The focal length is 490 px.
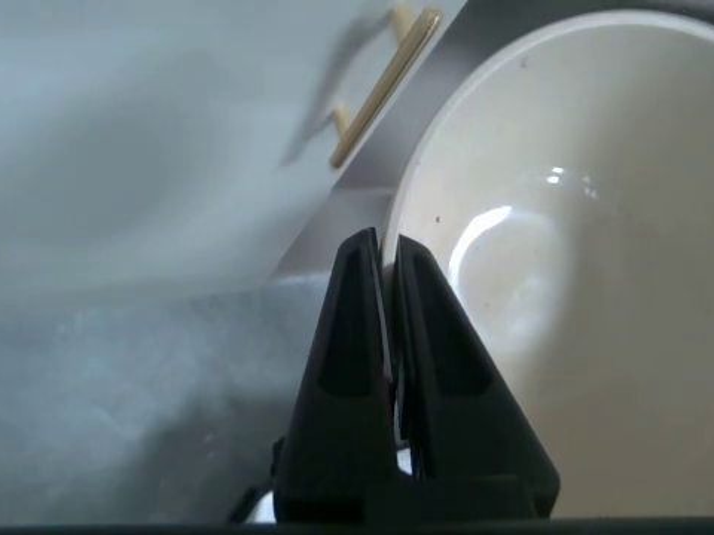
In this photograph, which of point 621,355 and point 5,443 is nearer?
point 621,355

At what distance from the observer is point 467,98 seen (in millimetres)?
124

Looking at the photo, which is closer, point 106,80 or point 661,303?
point 661,303

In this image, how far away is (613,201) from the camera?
17.0 centimetres

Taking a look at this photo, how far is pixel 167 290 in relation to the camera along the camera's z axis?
2.155ft

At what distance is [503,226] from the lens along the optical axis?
17.0 centimetres

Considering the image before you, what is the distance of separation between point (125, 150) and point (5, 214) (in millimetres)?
122

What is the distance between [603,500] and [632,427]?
0.028 meters

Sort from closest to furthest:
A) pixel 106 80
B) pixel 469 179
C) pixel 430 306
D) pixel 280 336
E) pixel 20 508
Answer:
pixel 430 306
pixel 469 179
pixel 106 80
pixel 20 508
pixel 280 336

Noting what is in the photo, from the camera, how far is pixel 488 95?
0.425ft

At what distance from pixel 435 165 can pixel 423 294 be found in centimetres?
4.8

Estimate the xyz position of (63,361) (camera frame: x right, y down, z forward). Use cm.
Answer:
(-44.2, 14.2, 71.2)

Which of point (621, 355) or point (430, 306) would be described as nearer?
point (430, 306)

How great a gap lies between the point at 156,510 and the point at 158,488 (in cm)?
3.1

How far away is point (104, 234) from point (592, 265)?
400 mm

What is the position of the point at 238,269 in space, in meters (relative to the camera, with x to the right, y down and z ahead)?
(-0.158, 0.002, 0.644)

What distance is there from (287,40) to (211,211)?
227 mm

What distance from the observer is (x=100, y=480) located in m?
0.687

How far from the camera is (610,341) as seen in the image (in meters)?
0.173

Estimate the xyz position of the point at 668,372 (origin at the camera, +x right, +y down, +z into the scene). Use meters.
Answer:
(0.105, 0.035, 0.164)

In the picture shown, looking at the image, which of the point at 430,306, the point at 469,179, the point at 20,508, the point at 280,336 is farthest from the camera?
the point at 280,336

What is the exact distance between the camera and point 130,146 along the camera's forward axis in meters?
0.301

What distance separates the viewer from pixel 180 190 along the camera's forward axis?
38.3 centimetres
